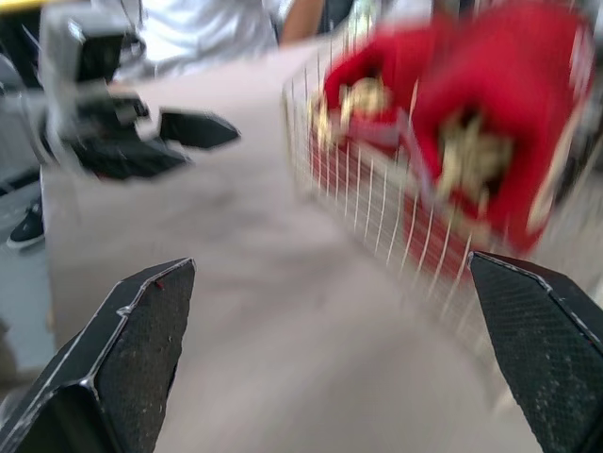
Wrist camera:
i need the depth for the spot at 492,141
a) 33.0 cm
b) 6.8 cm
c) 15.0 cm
c
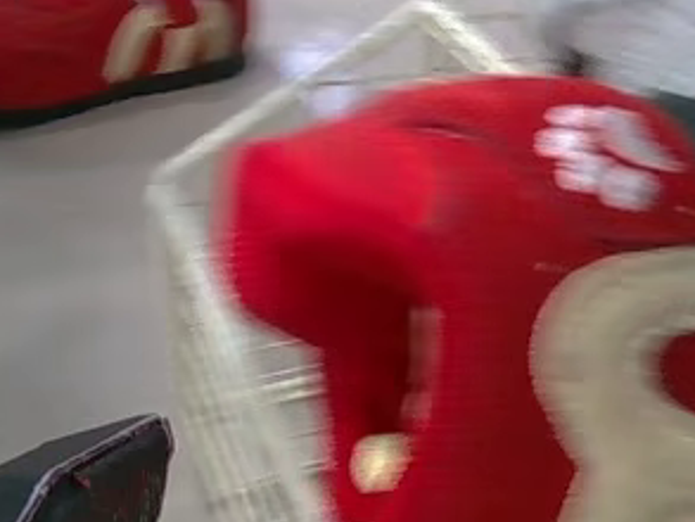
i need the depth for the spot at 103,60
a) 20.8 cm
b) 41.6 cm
b
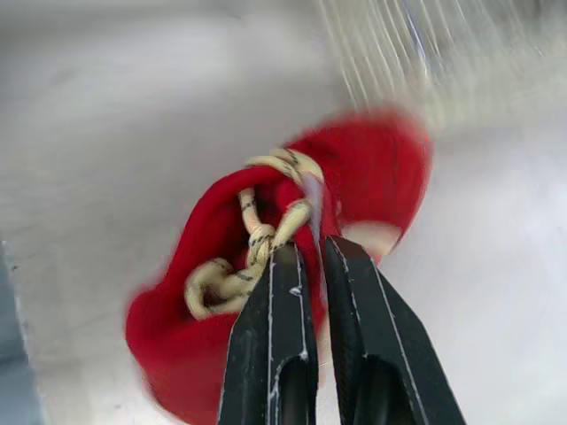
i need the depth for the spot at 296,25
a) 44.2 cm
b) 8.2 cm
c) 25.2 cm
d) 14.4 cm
c
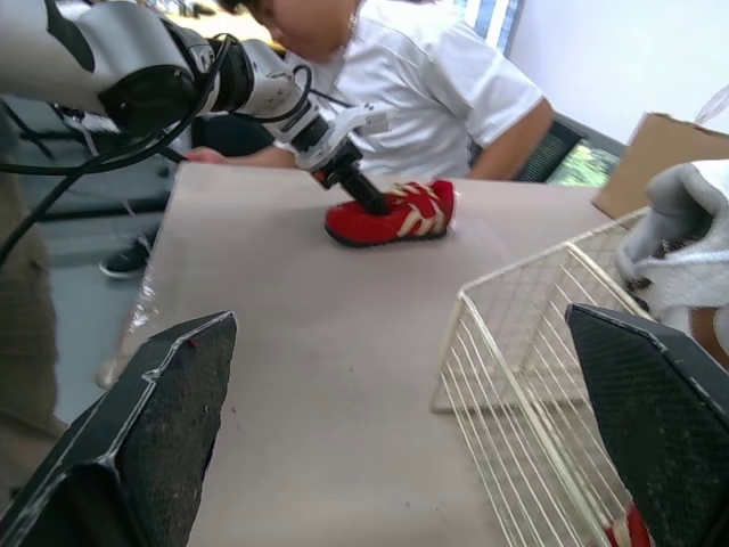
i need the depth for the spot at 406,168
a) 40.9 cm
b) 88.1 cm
b
